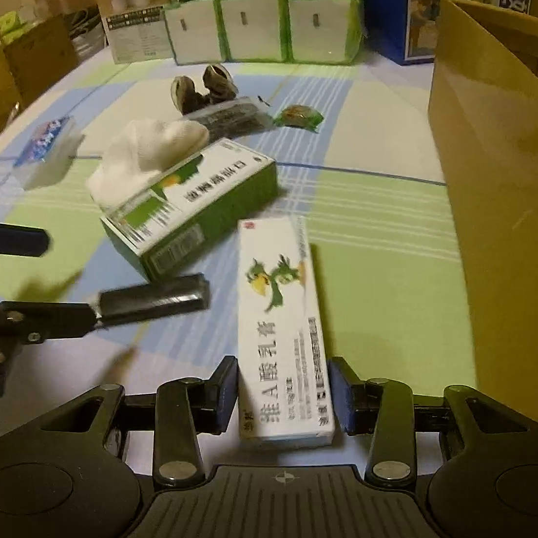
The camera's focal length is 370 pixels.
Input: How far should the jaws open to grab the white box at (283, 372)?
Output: Approx. 33mm.
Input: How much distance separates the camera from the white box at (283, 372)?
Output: Approx. 135mm.
